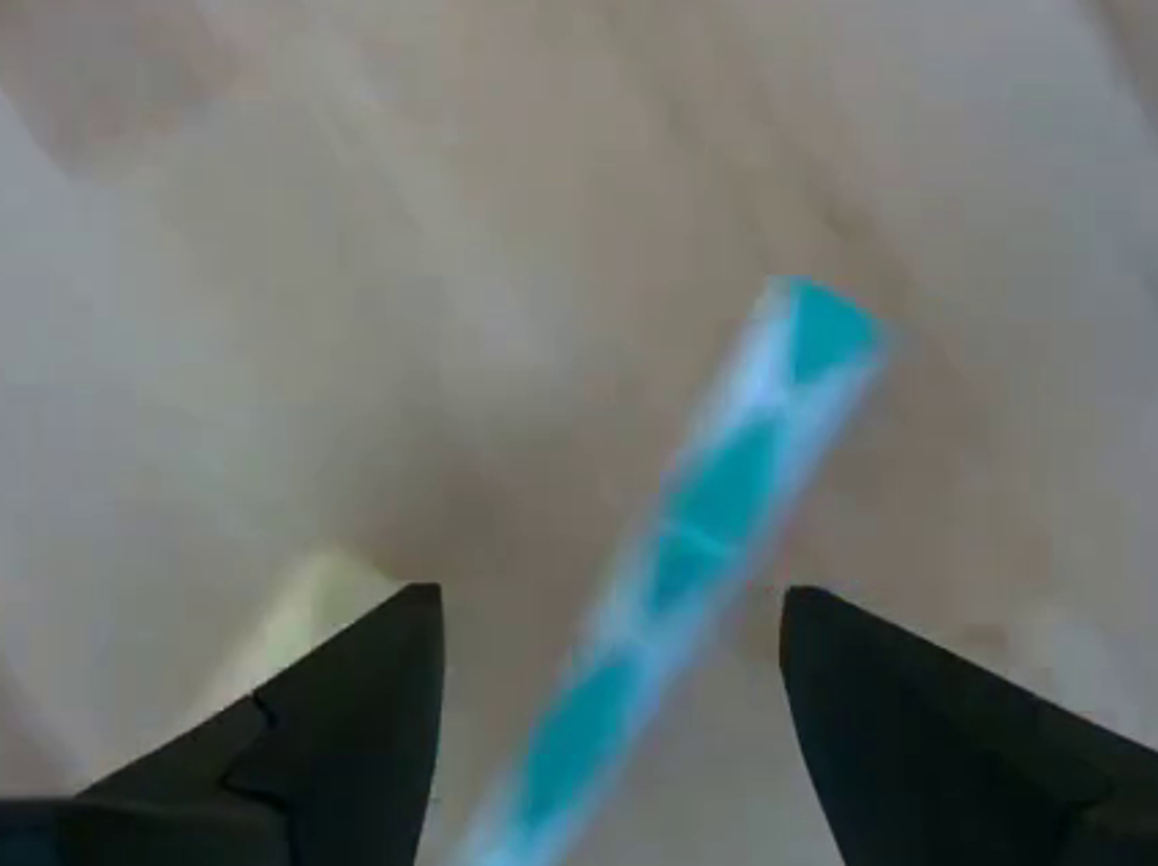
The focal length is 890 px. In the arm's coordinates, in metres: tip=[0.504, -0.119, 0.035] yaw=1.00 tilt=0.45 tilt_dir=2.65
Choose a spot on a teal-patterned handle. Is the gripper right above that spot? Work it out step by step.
Teal-patterned handle: at (679, 584)
Where the gripper would land: (614, 616)
Gap right in the picture ~ 0.009 m
Gap up in the picture ~ 0.005 m
Picture right, in the arm's axes = (cos(yaw), sin(yaw)) = (cos(1.00), sin(1.00)) = (0.540, 0.841)
Picture up, in the arm's axes = (-sin(yaw), cos(yaw)) = (-0.841, 0.540)
Move = gap right * picture right + gap up * picture up = 0.009 * (0.540, 0.841) + 0.005 * (-0.841, 0.540) = (0.001, 0.010) m
Target = tip + move = (0.504, -0.119) + (0.001, 0.010) = (0.505, -0.109) m
Length of the move = sqrt(0.001**2 + 0.010**2) = 0.010 m
Lined up (within 0.02 m)? 0.010 < 0.02, so yes
